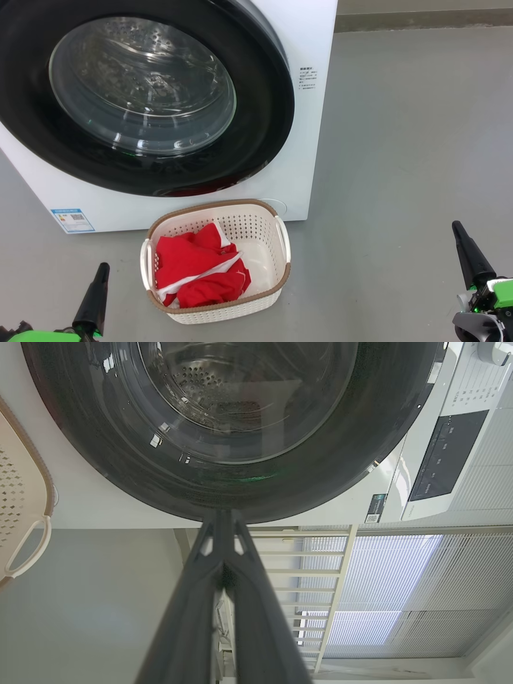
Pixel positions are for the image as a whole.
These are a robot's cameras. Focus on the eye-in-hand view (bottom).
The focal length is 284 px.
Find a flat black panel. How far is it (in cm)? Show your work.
Pixel: (448, 453)
Edges: (426, 498), (464, 413)
Apparent size = sqrt((464 - 426)^2 + (498 - 413)^2) = 93 px
Physical size ≈ 15.2 cm
Depth = focal length * physical size / apparent size = 284 * 15.2 / 93 = 46.4 cm
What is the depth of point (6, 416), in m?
0.40
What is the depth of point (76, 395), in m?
0.39
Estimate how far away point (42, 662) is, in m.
0.65
